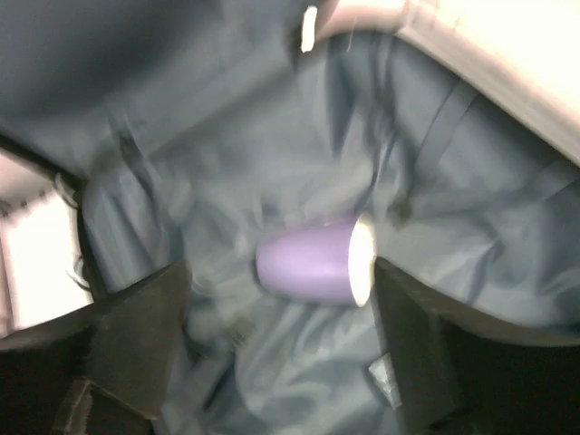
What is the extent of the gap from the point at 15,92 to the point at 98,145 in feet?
0.296

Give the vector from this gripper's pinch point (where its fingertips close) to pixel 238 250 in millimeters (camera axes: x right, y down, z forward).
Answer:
(-56, 16, 269)

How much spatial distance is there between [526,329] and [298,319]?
0.312 m

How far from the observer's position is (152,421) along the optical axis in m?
0.109

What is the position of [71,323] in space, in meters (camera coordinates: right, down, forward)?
(-0.052, 0.024, 0.083)

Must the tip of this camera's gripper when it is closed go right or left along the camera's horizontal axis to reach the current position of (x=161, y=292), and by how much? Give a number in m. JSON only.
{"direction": "left", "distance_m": 0.037}

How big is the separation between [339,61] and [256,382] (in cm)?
37.0

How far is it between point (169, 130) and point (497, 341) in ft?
1.314

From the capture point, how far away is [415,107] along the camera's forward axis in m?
0.389

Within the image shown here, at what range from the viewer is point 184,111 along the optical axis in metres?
0.404

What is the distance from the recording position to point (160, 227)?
1.381 feet

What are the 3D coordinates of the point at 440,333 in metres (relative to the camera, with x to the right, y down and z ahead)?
(0.033, 0.025, 0.078)

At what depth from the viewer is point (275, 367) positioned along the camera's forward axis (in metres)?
0.355

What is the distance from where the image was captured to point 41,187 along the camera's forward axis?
53.6 cm

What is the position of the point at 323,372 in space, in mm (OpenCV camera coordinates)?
(31, 149, 348)

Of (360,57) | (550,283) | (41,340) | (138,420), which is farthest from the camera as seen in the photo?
(360,57)

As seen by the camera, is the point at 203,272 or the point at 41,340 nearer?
the point at 41,340

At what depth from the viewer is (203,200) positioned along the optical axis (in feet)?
1.444

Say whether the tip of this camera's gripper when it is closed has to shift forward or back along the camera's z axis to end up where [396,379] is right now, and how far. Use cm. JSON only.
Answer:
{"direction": "back", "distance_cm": 3.8}

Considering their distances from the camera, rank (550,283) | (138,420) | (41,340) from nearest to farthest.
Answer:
(41,340) → (138,420) → (550,283)

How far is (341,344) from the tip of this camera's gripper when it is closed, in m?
0.236

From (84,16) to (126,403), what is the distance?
0.395 meters

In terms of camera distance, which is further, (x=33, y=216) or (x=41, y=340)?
(x=33, y=216)

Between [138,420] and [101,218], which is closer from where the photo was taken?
[138,420]

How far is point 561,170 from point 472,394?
324 millimetres

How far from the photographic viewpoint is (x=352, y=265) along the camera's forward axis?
0.327 metres

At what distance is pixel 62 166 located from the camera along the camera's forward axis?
41.7 centimetres
